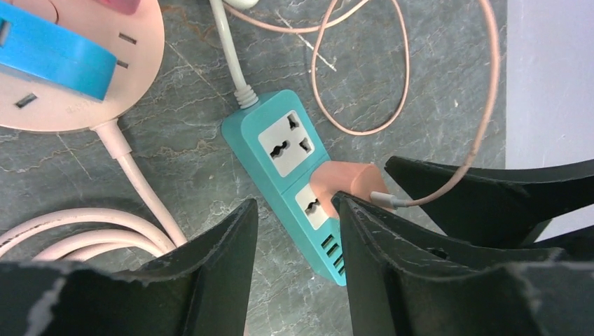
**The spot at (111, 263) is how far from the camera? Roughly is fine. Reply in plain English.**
Its depth is about 0.17 m.

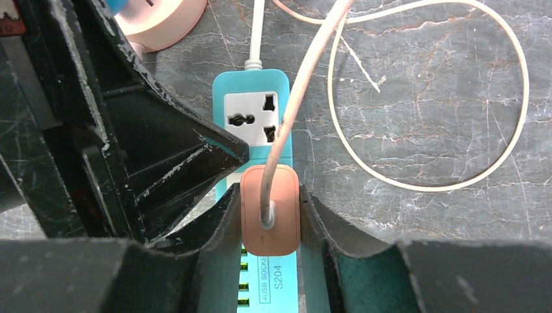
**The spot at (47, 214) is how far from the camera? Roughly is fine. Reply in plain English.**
Its depth is about 0.08 m.

